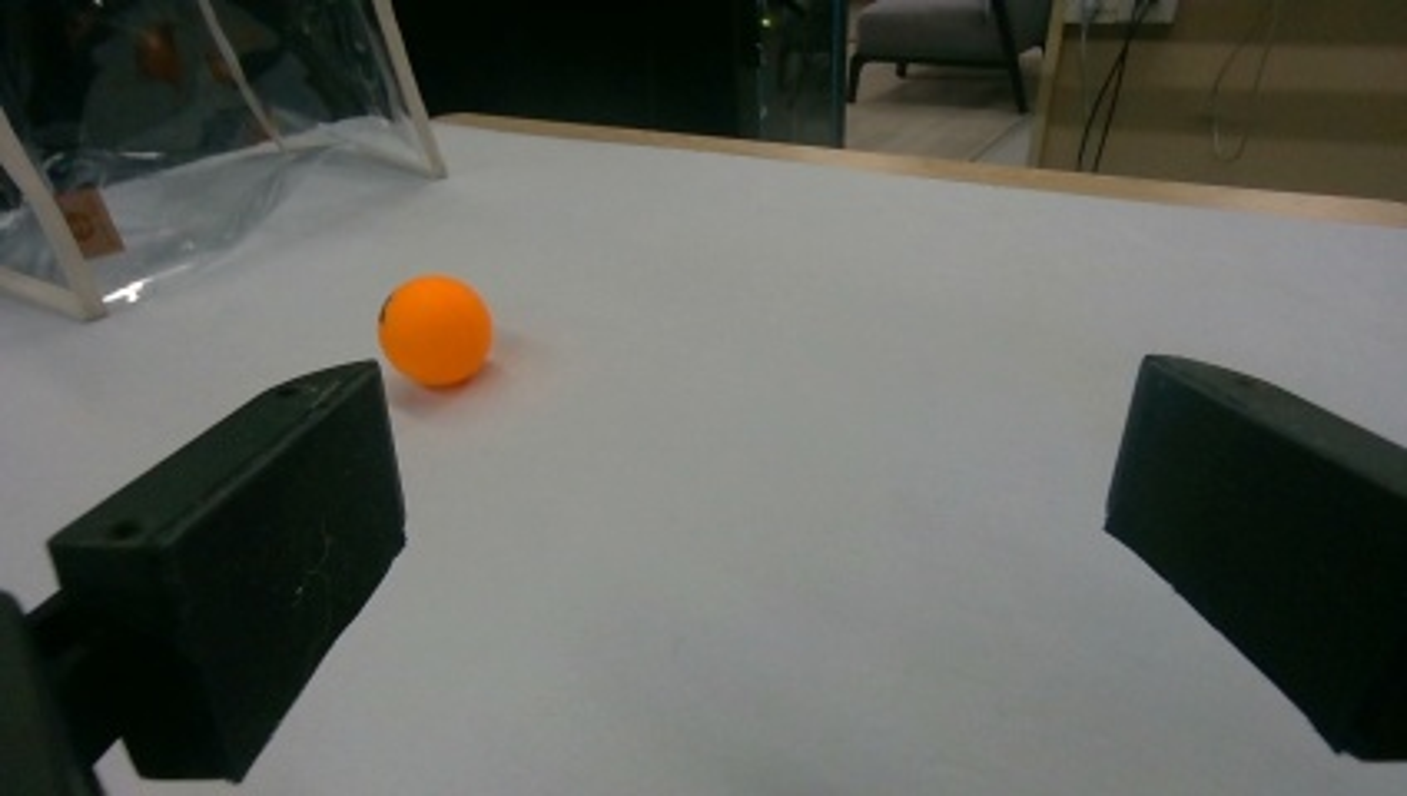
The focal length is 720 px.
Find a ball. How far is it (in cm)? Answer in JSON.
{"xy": [436, 330], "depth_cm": 25.3}
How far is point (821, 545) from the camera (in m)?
0.19
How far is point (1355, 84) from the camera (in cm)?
108.1
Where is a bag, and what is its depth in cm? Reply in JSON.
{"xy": [200, 150], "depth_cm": 37.8}
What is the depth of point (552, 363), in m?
0.28
